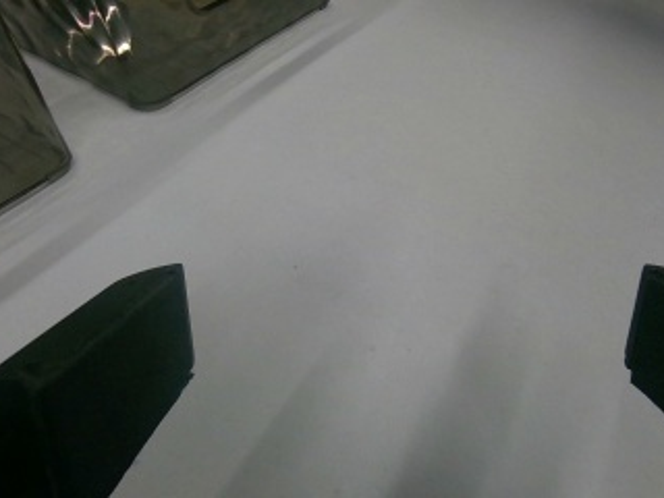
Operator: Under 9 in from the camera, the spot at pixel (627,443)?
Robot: yes
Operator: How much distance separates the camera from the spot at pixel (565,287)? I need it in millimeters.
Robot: Looks like 162 mm.
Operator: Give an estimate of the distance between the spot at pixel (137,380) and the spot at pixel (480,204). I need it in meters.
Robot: Approximately 0.153 m.
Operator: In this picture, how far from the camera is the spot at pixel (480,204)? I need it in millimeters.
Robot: 186 mm from the camera.
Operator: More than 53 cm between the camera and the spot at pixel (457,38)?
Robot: no
